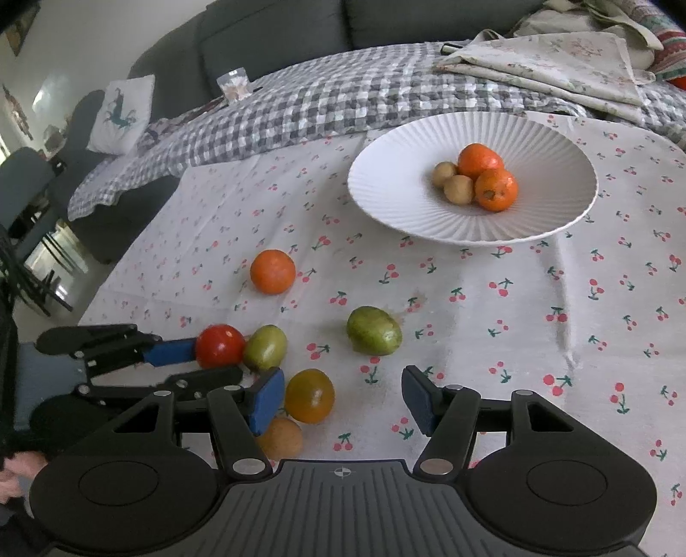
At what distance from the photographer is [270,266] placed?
247mm

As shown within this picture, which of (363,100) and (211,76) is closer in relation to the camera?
(363,100)

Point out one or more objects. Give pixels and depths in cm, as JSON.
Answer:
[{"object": "white ribbed plate", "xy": [399, 202], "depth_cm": 25.2}, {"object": "tan fruit", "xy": [281, 437], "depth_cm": 16.1}, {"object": "yellow-orange tomato", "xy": [310, 395], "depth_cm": 17.2}, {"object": "cherry-print cloth", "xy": [536, 343], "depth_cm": 16.4}, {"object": "orange", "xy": [272, 271], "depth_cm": 24.7}]

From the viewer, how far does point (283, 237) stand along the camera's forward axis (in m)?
0.308

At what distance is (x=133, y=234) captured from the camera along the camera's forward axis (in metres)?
0.873

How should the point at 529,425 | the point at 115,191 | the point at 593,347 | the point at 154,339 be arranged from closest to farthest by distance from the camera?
1. the point at 529,425
2. the point at 593,347
3. the point at 154,339
4. the point at 115,191

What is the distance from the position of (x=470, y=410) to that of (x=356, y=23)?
101.4cm

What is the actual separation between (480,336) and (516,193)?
0.124 meters

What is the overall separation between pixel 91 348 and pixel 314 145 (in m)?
0.386

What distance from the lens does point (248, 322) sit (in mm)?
252

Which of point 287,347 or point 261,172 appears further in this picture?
point 261,172

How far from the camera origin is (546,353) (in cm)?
15.9

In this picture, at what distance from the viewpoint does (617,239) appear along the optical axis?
0.595 ft

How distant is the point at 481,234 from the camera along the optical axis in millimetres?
193

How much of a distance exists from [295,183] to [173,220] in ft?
0.739

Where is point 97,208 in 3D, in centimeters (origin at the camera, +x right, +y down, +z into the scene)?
(-82.2, -29.2, 80.4)

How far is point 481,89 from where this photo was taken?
330mm

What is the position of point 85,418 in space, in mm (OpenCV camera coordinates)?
(-131, 62, 113)
